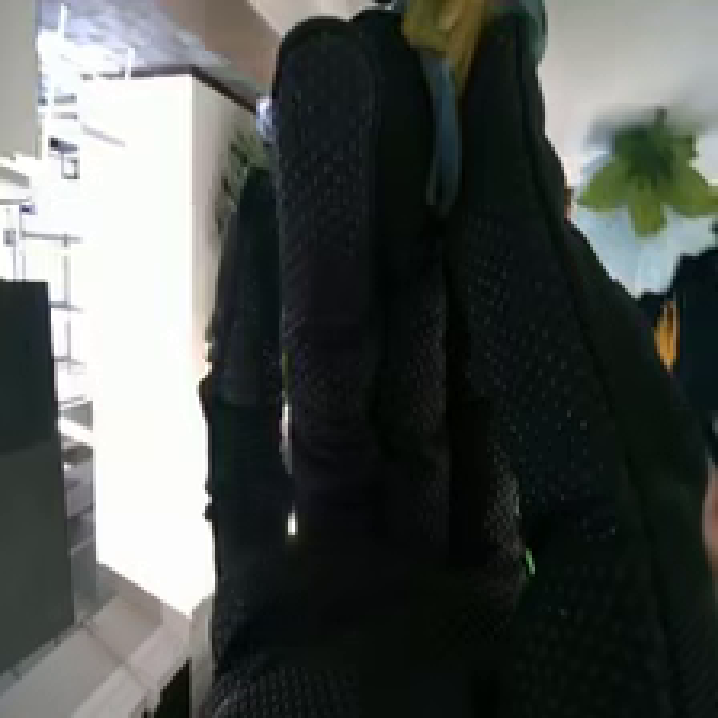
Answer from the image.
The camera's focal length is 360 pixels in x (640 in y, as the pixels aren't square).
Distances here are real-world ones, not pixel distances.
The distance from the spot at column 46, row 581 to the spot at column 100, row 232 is 2.73 meters.
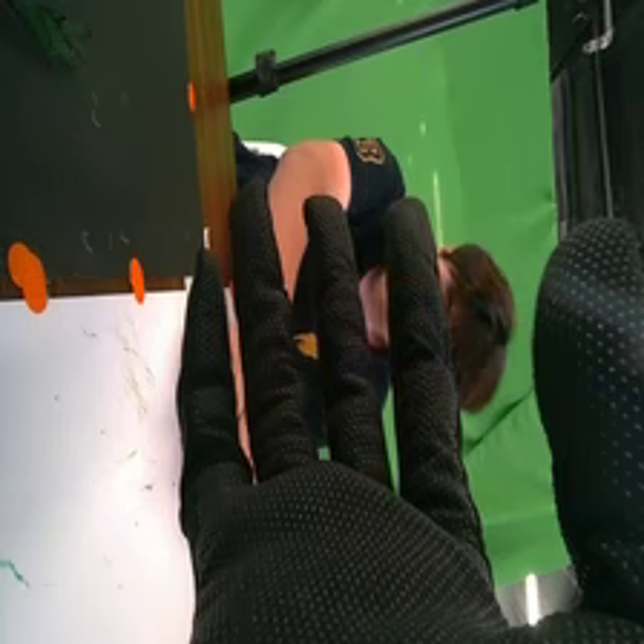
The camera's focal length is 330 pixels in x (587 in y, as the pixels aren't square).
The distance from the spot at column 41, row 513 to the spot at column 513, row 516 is 1.51 meters.
